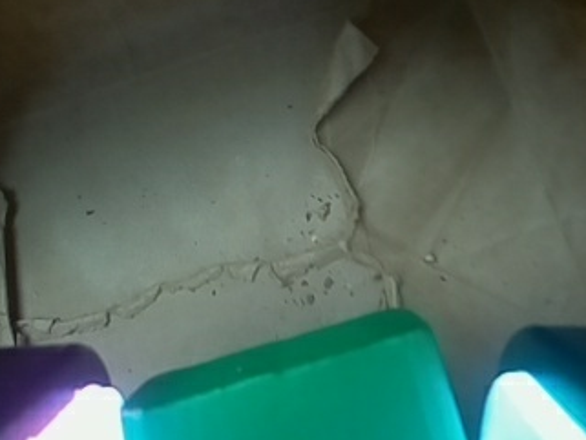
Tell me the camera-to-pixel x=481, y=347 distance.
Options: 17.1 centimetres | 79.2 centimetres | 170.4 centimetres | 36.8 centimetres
17.1 centimetres
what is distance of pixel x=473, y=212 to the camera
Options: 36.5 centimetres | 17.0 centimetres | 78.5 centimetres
17.0 centimetres
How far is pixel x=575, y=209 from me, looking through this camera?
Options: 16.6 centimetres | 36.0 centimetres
16.6 centimetres
